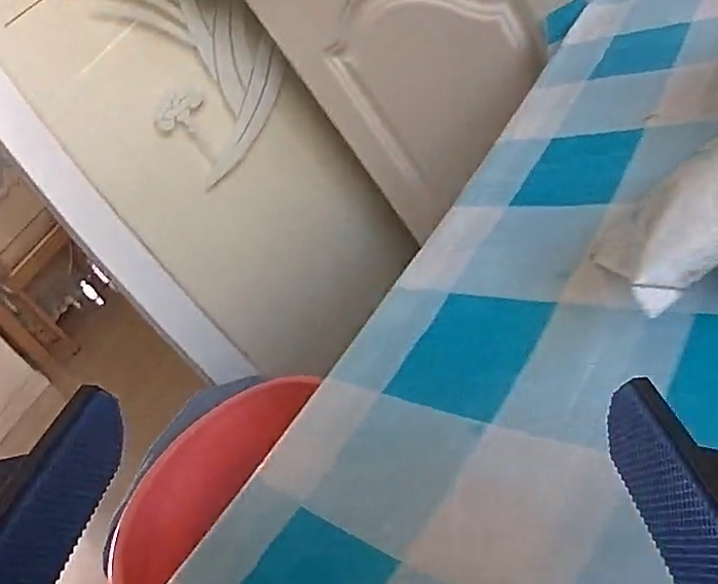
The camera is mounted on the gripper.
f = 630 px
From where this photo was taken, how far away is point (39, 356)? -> 249.4 cm
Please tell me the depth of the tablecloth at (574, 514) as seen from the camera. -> 16.8 cm
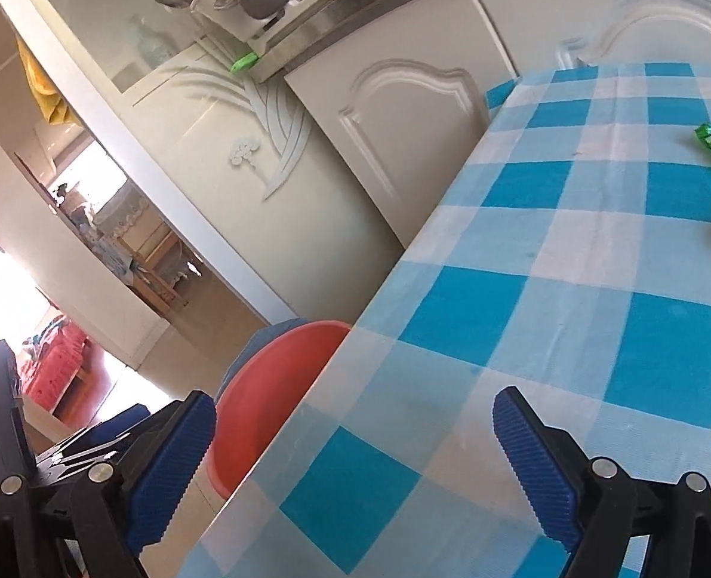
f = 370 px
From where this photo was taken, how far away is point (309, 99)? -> 61.3 cm
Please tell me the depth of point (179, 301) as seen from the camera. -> 249.9 cm
